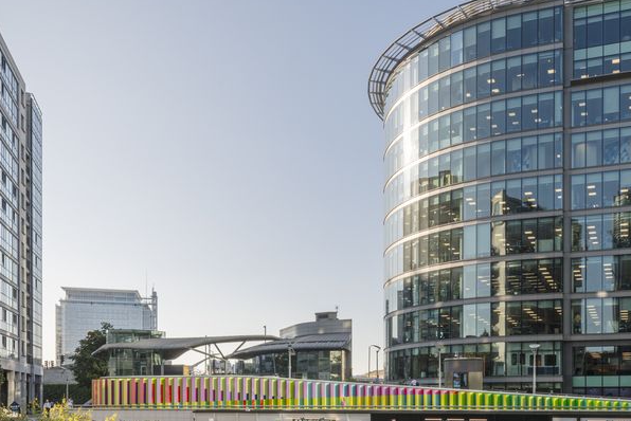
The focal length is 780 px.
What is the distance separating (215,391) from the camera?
5401cm

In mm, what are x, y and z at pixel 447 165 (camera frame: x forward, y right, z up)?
(79280, 13638, 4585)

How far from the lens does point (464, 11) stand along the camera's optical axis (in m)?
79.0

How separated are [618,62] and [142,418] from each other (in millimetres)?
51654

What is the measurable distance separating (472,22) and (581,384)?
37.1m

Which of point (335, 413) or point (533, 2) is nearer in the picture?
point (335, 413)

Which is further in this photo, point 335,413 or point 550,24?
point 550,24

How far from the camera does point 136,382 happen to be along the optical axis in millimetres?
58572

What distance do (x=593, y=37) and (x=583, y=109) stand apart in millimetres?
6867

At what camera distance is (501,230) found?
244 ft

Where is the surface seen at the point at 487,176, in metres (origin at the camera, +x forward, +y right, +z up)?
(75.51, 16.99, 3.36)

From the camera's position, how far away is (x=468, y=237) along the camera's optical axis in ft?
251

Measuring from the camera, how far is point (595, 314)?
6931cm

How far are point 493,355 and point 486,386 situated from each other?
9.86ft

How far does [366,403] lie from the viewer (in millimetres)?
48634

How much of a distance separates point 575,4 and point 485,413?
4471 cm

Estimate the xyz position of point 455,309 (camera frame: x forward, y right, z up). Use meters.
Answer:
(76.23, 14.07, -9.87)

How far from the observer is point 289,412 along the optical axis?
50325 millimetres

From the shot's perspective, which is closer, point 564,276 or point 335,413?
point 335,413

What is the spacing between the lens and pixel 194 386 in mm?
55233

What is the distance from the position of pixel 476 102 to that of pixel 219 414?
41.4 meters
